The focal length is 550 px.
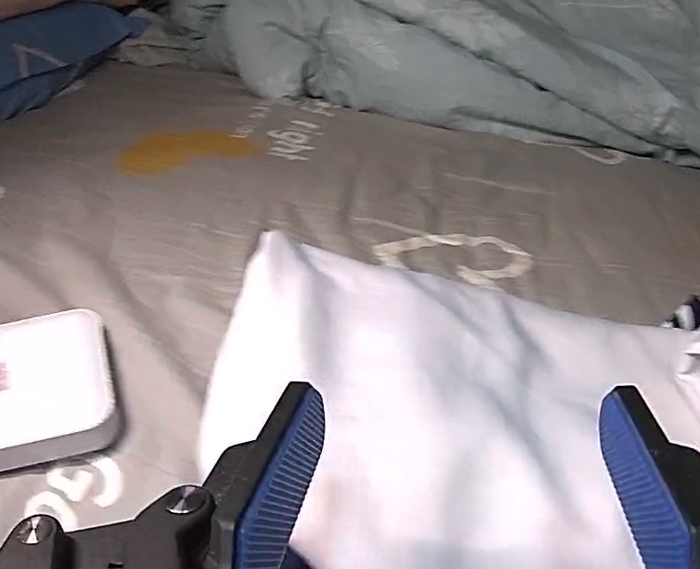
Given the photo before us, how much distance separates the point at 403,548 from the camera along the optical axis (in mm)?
152

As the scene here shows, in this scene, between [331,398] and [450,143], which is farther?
[450,143]

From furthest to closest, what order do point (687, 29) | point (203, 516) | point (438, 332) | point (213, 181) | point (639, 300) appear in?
point (687, 29), point (213, 181), point (639, 300), point (438, 332), point (203, 516)

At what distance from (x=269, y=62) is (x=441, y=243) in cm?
35.0

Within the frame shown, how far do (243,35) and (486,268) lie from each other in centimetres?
43.7

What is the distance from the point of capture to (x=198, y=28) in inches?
26.94

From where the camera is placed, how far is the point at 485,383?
21.4cm

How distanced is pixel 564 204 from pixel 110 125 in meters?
0.48

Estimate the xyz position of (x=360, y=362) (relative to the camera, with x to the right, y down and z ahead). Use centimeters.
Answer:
(0.4, 2.9, 20.3)

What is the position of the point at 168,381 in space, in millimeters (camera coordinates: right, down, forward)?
(-88, 47, 248)

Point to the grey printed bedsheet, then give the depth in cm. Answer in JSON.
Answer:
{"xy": [282, 192], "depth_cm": 44.4}

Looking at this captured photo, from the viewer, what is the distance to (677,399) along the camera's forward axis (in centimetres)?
23.2

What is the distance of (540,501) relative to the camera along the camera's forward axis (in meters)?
0.17

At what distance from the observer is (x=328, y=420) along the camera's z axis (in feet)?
0.59

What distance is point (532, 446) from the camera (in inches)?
7.50

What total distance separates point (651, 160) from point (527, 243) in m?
0.33

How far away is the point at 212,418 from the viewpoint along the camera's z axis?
184mm

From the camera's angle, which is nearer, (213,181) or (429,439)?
(429,439)
